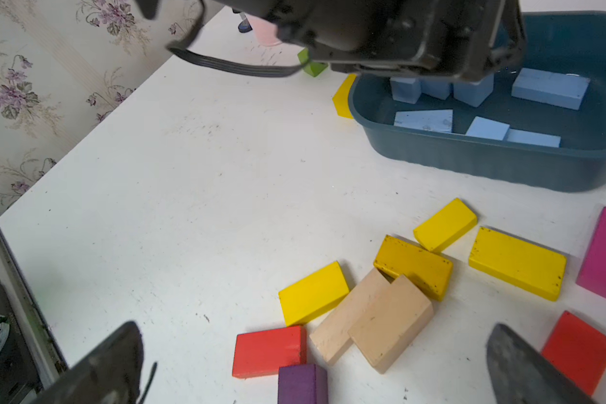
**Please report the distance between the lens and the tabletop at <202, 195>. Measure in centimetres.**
It's about 42 centimetres away.

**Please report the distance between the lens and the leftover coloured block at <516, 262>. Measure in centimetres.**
It's about 25 centimetres away.

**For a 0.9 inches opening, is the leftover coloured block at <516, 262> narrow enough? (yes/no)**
No

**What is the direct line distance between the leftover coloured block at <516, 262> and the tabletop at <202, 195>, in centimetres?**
They're about 35 centimetres apart.

